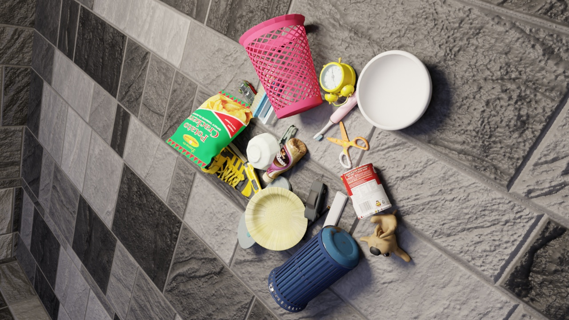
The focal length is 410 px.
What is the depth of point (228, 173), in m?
1.249
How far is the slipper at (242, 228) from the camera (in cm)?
126.7
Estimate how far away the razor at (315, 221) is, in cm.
115.7
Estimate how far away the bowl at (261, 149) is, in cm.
123.4
